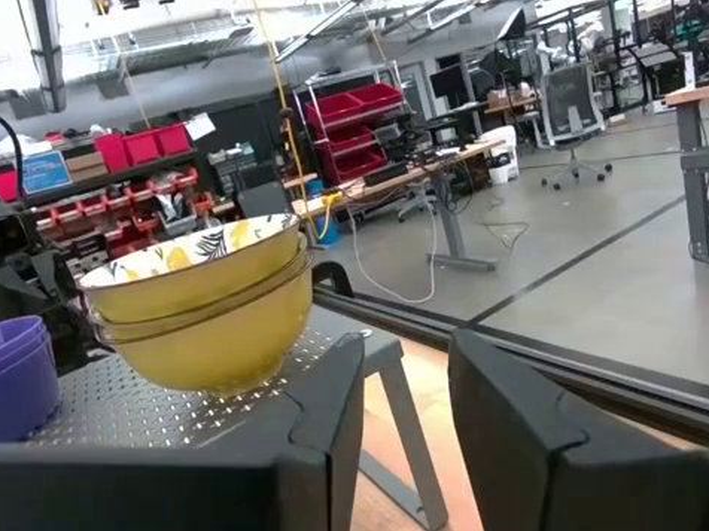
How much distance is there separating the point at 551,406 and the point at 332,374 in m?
0.034

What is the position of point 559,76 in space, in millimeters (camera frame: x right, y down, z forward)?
(1770, -1634, 4163)

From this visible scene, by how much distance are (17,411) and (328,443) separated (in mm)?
326

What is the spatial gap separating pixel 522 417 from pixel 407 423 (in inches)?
9.03

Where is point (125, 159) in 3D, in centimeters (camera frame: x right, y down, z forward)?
(-113.5, -52.4, 239.0)

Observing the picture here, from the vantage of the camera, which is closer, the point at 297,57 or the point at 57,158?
the point at 57,158

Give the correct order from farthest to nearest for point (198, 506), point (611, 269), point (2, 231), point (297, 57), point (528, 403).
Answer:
1. point (297, 57)
2. point (611, 269)
3. point (2, 231)
4. point (528, 403)
5. point (198, 506)

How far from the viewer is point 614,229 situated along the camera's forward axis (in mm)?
3079

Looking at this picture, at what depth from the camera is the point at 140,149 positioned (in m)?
2.413

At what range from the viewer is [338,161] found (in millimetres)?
5073

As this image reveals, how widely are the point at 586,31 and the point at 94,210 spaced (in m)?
5.345

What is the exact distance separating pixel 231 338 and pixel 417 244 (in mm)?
3956

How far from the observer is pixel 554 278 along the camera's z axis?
2.679 metres

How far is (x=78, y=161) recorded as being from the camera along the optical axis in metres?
2.318

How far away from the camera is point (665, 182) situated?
3656 millimetres

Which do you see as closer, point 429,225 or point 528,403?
point 528,403

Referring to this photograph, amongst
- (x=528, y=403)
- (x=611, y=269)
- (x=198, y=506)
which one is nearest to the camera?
(x=198, y=506)

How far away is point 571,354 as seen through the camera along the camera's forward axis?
6.432ft

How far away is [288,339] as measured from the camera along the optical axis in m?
0.263

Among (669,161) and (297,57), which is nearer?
(669,161)

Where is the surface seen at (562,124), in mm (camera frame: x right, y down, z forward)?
(1792, -1220, 4157)

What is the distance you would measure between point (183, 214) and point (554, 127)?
3.310 metres

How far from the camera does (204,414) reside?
0.255 meters
